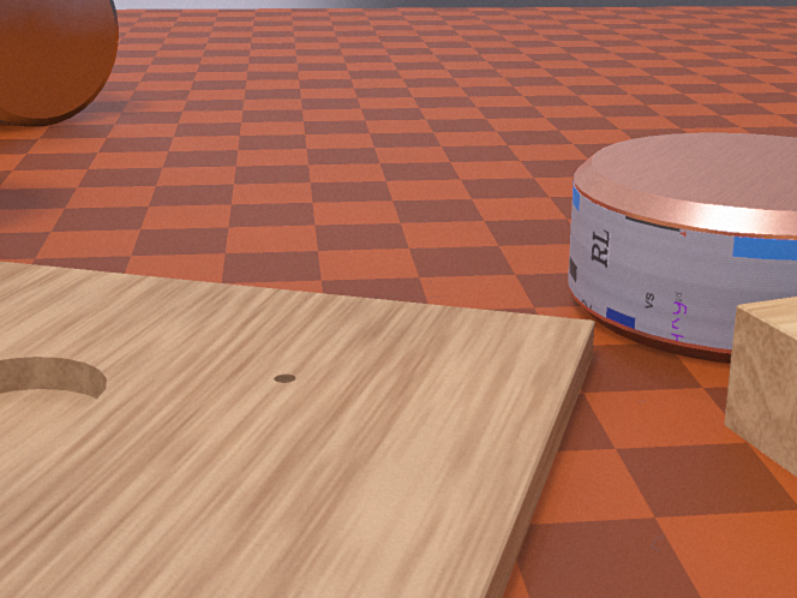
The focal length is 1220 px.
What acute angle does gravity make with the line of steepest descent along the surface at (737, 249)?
Approx. 0°
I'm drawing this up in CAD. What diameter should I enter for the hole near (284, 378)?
Approx. 0.4 cm
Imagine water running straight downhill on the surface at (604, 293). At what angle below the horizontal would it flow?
Approx. 90°
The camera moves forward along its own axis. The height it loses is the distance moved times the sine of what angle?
Approx. 20°
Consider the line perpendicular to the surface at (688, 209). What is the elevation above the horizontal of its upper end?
Approx. 45°
